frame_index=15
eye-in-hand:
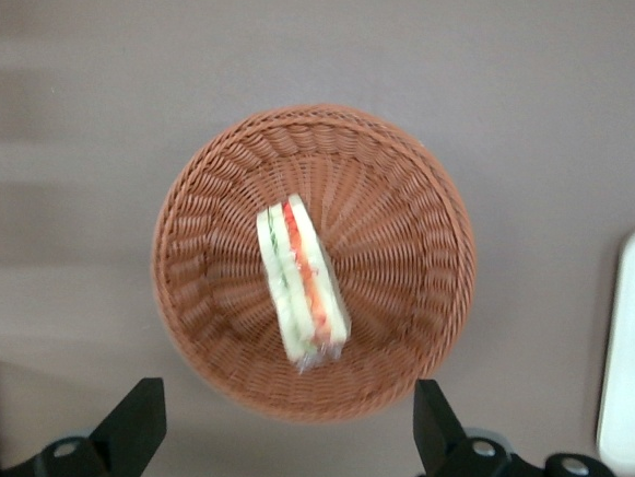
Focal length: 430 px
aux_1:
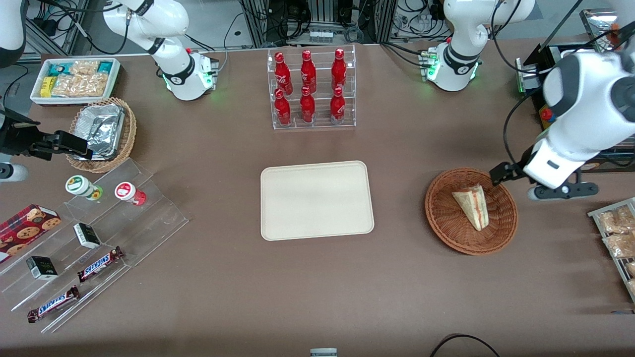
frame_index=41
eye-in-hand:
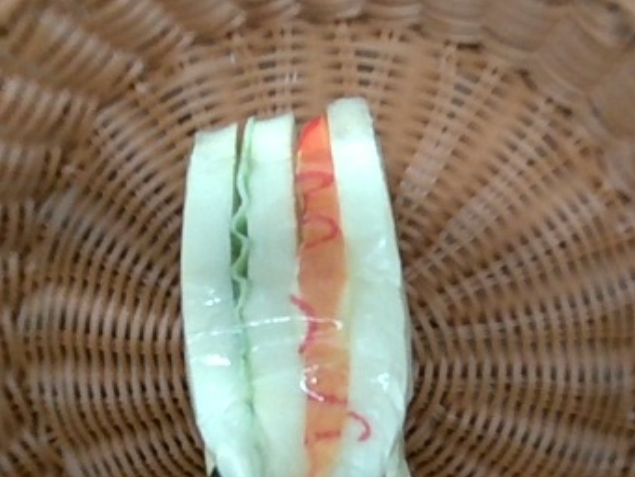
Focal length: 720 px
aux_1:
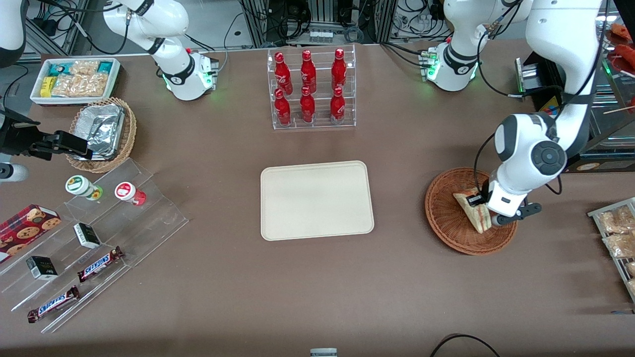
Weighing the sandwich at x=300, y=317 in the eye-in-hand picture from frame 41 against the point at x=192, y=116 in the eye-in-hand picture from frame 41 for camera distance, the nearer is the sandwich at x=300, y=317 in the eye-in-hand picture from frame 41.
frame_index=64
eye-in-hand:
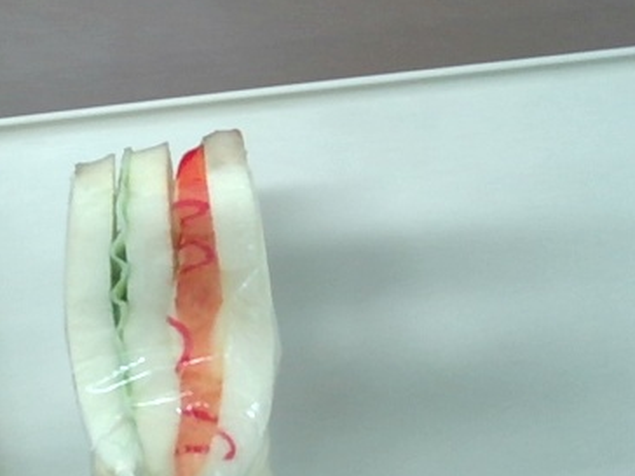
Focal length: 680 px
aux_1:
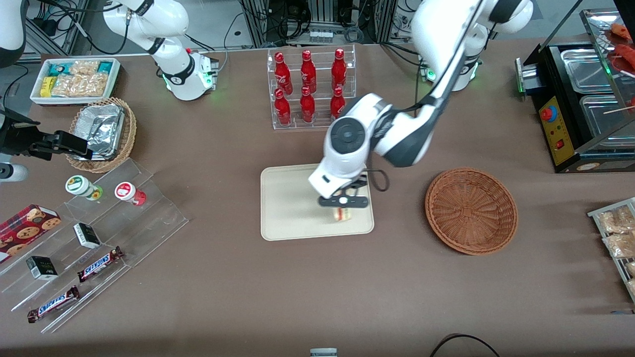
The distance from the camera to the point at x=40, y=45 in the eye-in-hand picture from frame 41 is 20.9 cm.
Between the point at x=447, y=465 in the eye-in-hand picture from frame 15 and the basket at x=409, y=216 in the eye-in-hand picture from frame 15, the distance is 33.3 cm.
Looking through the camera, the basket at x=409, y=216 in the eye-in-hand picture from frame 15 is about 41.6 cm away.
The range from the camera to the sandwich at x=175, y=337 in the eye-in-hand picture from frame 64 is 14.0 cm.
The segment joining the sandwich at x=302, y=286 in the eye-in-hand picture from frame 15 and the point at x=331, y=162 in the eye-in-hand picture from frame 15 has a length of 13.2 cm.
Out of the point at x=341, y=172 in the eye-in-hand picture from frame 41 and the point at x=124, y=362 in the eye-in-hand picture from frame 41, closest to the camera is the point at x=341, y=172 in the eye-in-hand picture from frame 41.
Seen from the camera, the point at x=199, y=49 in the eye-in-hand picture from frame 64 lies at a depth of 30.3 cm.
